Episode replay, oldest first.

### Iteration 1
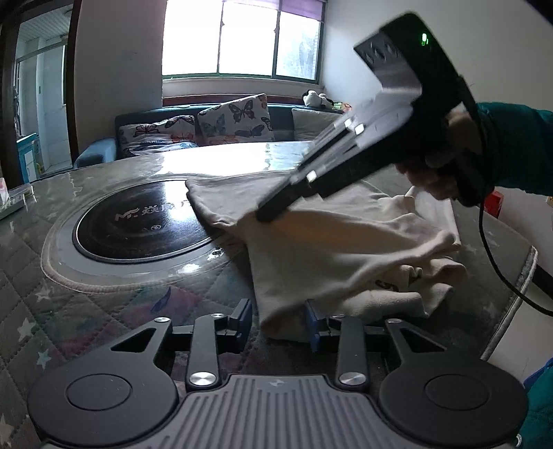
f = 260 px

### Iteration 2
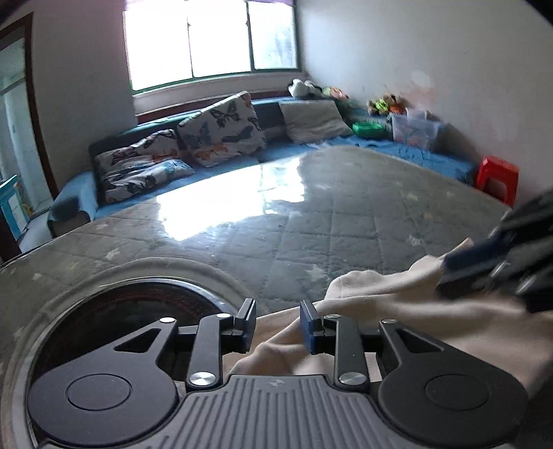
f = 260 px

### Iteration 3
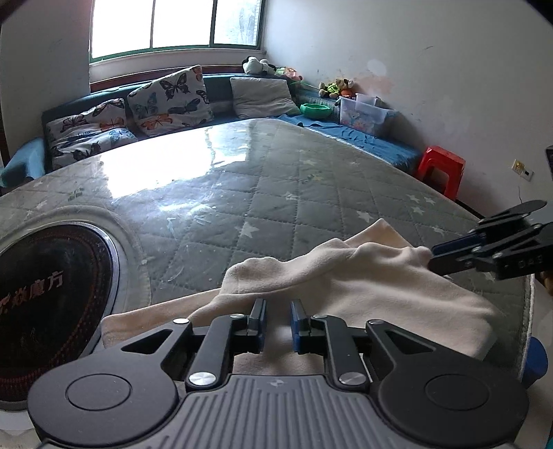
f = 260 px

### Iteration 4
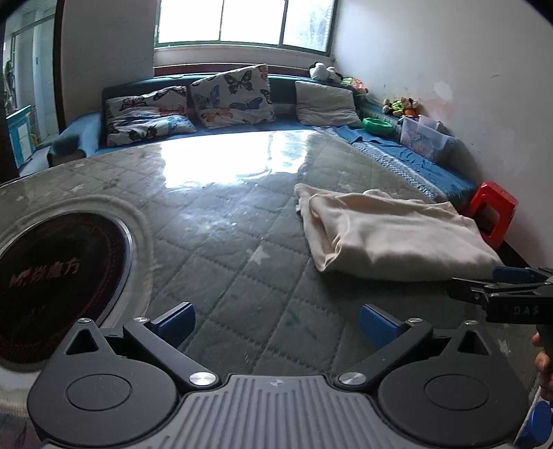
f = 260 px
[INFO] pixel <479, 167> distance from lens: 148.6cm
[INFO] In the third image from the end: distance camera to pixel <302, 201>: 36.1cm
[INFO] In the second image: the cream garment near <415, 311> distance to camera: 17.3cm
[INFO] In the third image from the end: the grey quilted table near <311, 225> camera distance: 30.7cm
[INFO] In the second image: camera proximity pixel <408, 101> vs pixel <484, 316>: pixel <484, 316>
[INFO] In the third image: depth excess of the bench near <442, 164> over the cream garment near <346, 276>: 122.8cm
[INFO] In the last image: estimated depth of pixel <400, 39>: 166.6cm
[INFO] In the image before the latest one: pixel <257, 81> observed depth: 193.5cm
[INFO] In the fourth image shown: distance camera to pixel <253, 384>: 6.1cm
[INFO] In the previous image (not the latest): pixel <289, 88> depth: 221.1cm
